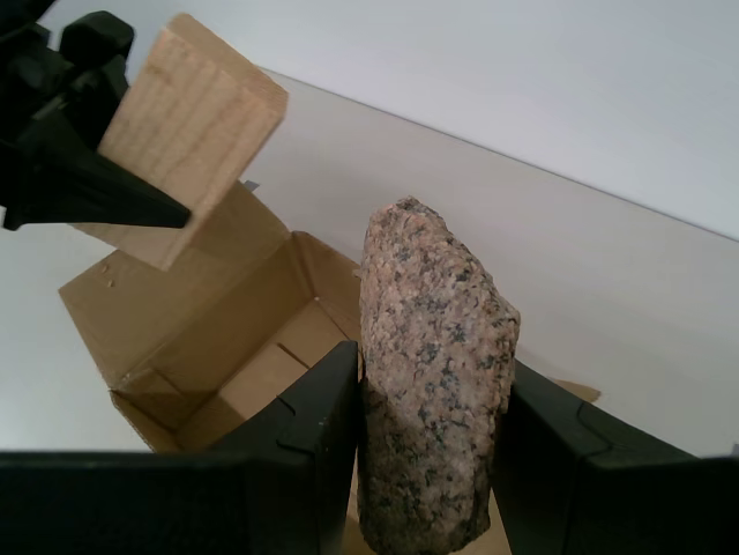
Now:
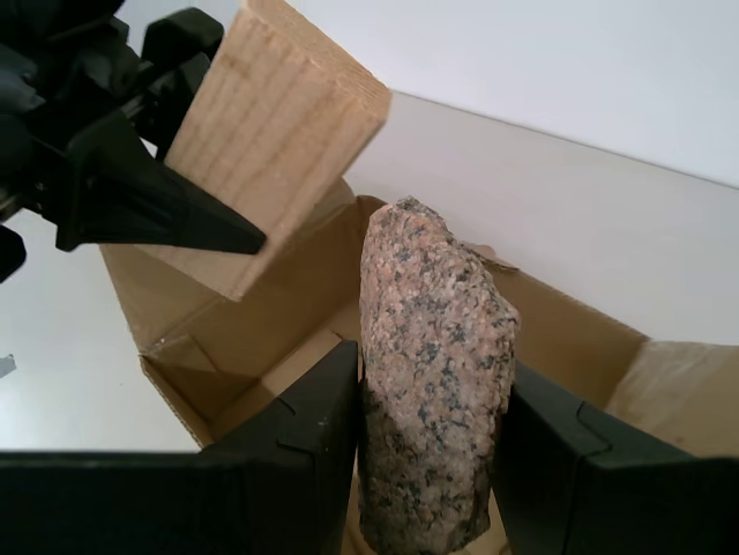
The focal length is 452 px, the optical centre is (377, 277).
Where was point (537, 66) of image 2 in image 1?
[461, 86]
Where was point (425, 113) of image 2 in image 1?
[364, 121]
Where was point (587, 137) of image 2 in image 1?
[507, 149]
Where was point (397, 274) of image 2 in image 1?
moved
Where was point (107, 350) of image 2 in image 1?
[77, 369]
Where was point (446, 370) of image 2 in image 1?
moved
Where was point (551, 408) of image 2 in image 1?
on the gripper
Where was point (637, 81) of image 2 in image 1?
[545, 107]
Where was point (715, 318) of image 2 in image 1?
[595, 323]
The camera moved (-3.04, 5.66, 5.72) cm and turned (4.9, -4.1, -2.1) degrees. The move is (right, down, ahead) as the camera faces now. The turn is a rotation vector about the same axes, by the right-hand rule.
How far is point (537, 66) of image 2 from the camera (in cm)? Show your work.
Same point in image 1: (461, 86)
Lens distortion: small
Corrected for the turn = (461, 86) rotated by (-4.9, 4.1, 2.1) degrees = (498, 131)
Shift in y = 131 - 66 = 65 px
Pixels from centre = 131 - 277 = -146 px
Depth = (focal length * move down - pixels from centre * move ahead) / shift = (452 * 5.66 - (-146) * 5.72) / 65 = (2558.32 - (-835.12)) / 65 = 3393.44 / 65 = 52.2 cm
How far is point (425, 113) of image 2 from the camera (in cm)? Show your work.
Same point in image 1: (364, 121)
Lens distortion: small
Corrected for the turn = (364, 121) rotated by (-4.9, 4.1, 2.1) degrees = (401, 163)
Shift in y = 163 - 113 = 50 px
Pixels from centre = 163 - 277 = -114 px
Depth = (focal length * move down - pixels from centre * move ahead) / shift = (452 * 5.66 - (-114) * 5.72) / 50 = (2558.32 - (-652.08)) / 50 = 3210.4 / 50 = 64.2 cm
